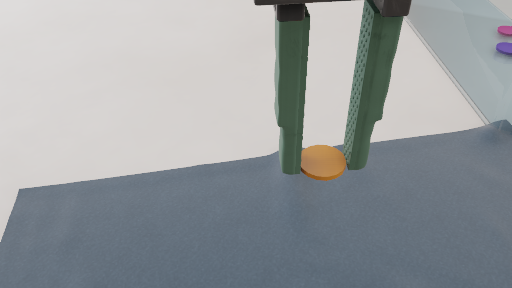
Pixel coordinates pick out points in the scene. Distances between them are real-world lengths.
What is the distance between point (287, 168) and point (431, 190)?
7.83 inches

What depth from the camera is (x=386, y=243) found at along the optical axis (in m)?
0.353

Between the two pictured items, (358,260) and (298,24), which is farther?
(358,260)

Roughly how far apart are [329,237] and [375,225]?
0.042m

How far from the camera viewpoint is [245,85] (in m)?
0.533

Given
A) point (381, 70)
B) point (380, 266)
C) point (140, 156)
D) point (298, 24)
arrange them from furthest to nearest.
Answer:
point (140, 156)
point (380, 266)
point (381, 70)
point (298, 24)

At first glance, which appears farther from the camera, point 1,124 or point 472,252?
point 1,124

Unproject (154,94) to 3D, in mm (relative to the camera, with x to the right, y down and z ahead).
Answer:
(-121, -59, 523)

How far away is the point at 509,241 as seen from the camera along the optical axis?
0.351 metres

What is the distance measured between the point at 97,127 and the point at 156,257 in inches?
7.58

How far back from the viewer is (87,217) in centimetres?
38.0

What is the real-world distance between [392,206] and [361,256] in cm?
6.2

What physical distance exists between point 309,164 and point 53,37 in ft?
1.728

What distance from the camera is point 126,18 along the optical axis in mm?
683

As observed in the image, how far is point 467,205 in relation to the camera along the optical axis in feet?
1.251

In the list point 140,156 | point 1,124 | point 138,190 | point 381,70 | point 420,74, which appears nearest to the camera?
point 381,70

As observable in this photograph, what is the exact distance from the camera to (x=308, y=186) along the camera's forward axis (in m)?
0.400

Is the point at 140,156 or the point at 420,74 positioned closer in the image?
the point at 140,156

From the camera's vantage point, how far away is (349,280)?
12.94 inches

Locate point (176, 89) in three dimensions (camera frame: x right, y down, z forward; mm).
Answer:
(-96, -66, 530)

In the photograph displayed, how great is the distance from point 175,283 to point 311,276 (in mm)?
103

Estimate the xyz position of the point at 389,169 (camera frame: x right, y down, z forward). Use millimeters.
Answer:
(127, 24, 417)

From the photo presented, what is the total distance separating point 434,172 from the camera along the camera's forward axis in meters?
0.412
